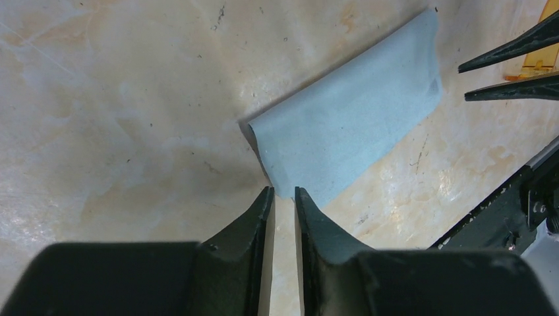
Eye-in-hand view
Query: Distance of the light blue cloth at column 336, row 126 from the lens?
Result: Approximately 170 millimeters
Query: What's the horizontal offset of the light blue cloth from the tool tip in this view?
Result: Right 31 millimeters
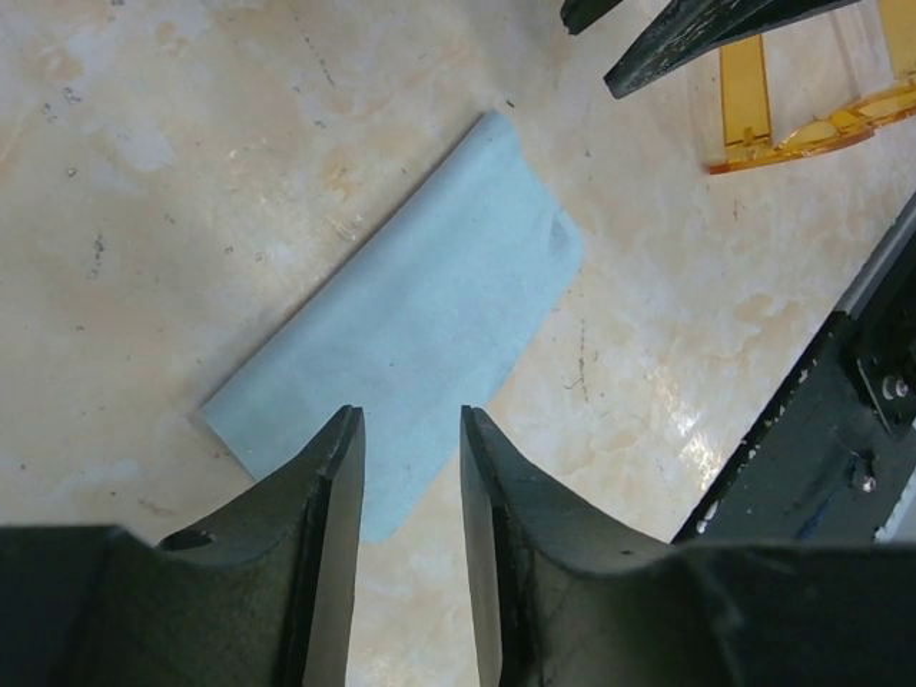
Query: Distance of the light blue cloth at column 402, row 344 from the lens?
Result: Approximately 203 millimeters
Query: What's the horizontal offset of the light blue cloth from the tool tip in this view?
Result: Left 3 millimeters
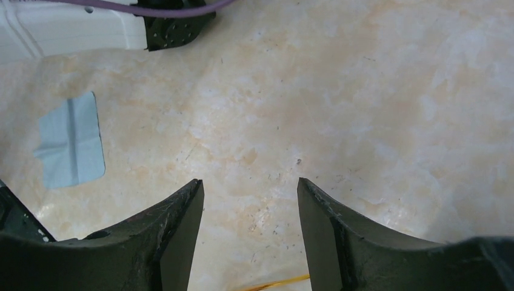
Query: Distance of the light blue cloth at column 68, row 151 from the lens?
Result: Approximately 405 millimeters
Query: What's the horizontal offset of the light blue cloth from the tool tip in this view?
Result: Left 290 millimeters
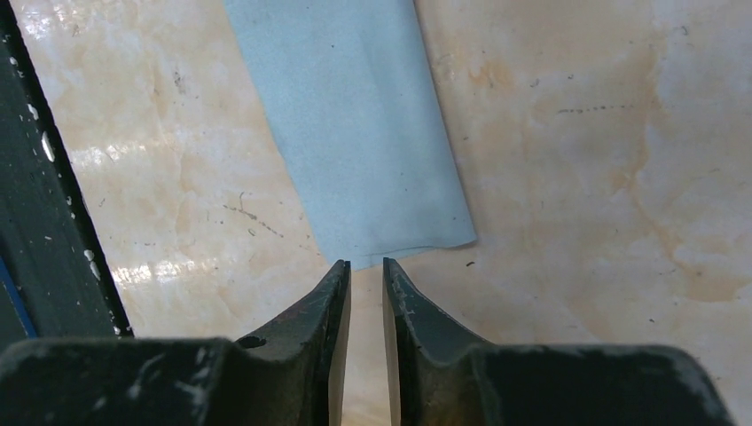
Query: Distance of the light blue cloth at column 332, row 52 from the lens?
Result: Approximately 150 millimeters
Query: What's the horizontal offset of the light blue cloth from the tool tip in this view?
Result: Left 13 millimeters
